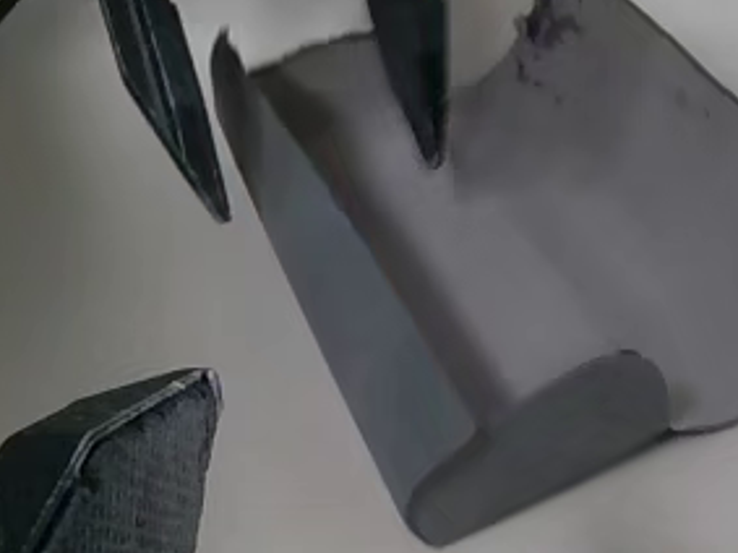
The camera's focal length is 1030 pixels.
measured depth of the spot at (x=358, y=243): 227 millimetres
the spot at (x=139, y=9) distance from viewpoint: 259 millimetres
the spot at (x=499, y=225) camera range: 268 millimetres
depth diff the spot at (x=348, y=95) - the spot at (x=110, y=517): 235 millimetres
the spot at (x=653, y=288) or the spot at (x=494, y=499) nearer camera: the spot at (x=494, y=499)
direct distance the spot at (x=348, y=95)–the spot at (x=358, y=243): 95 millimetres
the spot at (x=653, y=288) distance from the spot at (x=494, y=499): 76 millimetres
